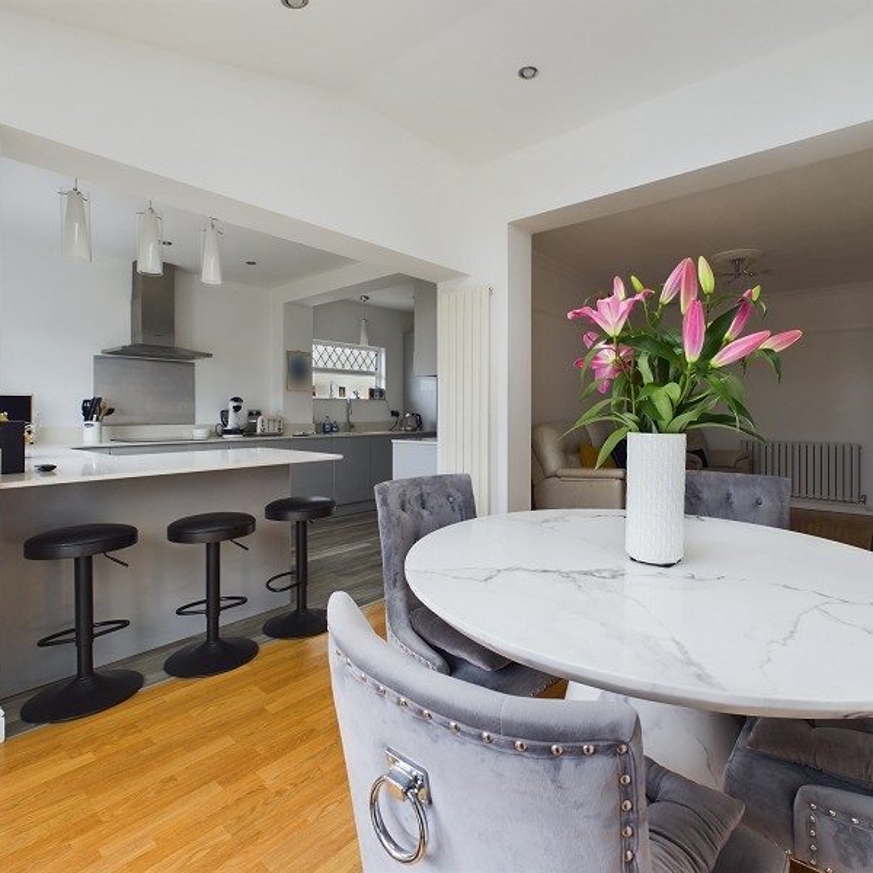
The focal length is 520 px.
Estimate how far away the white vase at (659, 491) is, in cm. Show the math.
Endpoints: (657, 433), (654, 565)
Physical span ~ 29.7 cm
Span in pixels = sqrt((657 - 654)**2 + (565 - 433)**2) = 132 px
Depth = focal length * physical span / span in pixels = 520 * 29.7 / 132 = 117.0 cm
